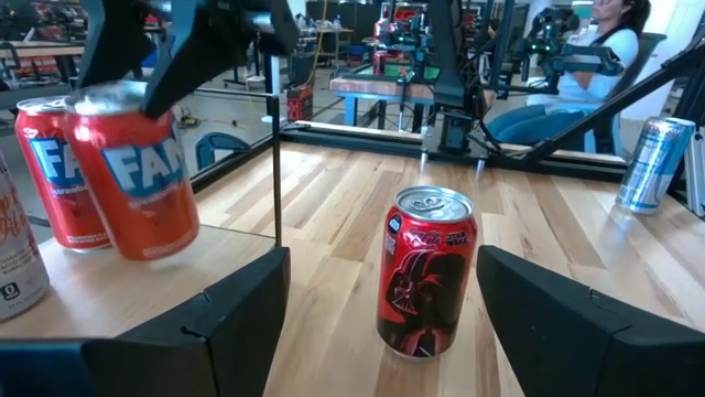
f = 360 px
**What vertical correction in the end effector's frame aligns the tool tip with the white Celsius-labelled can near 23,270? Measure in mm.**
Move 71 mm down.

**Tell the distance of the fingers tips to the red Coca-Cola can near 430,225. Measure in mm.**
approx 123 mm

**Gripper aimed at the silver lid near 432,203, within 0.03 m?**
no

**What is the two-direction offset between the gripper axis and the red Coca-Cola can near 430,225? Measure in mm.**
Shift 37 mm right and 36 mm down.

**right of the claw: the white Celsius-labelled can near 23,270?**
no

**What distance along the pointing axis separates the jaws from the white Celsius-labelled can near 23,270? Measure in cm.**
Looks like 11 cm.

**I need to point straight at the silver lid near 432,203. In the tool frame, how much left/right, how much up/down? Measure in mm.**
Shift 43 mm right and 30 mm down.

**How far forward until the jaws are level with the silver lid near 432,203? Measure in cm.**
About 14 cm.

